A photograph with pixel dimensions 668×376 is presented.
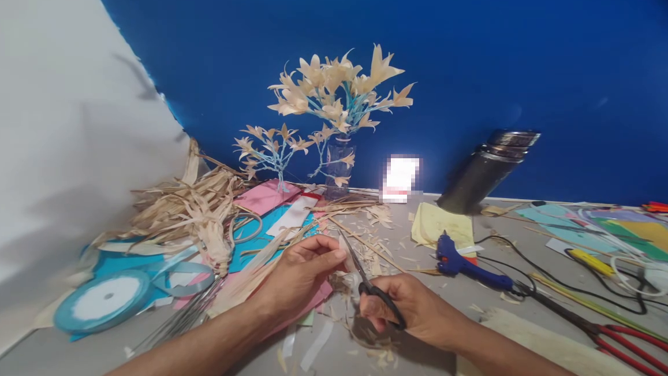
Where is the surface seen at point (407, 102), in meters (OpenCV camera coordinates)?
(0.118, -0.182, 0.292)

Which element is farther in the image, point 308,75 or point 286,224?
point 286,224

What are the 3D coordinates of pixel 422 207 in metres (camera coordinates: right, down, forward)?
(0.238, 0.070, 0.487)

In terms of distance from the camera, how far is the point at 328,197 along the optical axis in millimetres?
501

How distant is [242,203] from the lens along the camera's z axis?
42.5cm

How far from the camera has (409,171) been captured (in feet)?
1.526

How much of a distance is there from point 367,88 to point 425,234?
15.33 inches

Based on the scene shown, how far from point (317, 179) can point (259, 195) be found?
0.564ft

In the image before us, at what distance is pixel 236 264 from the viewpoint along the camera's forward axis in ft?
1.022

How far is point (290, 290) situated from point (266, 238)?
199 millimetres

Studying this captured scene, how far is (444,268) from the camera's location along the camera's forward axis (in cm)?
32.3

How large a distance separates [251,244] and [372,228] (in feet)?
0.840

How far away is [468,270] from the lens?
1.043ft

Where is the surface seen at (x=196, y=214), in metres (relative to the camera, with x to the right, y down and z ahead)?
(-0.250, 0.065, 0.332)

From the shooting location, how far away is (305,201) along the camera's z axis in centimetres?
46.2

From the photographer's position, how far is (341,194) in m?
0.518

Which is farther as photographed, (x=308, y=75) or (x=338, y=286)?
(x=338, y=286)

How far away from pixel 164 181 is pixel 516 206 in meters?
0.911

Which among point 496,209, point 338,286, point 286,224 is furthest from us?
point 496,209

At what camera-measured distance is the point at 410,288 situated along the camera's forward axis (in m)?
0.208

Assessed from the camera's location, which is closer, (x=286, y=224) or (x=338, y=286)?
(x=338, y=286)

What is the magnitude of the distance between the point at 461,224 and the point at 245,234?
1.628 ft

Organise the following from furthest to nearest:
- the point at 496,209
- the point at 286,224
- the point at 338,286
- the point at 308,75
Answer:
the point at 496,209 → the point at 286,224 → the point at 338,286 → the point at 308,75
